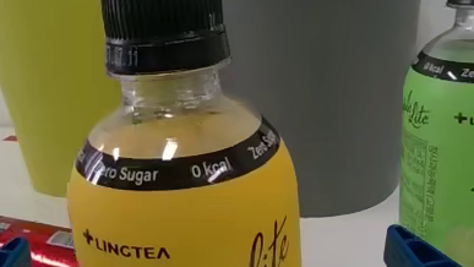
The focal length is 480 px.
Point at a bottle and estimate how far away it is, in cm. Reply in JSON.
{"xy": [186, 241], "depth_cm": 10.5}
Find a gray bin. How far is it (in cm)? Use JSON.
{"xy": [327, 37], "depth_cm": 34.1}
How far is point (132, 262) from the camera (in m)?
0.107
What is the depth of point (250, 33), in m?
0.354
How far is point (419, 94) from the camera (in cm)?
18.4
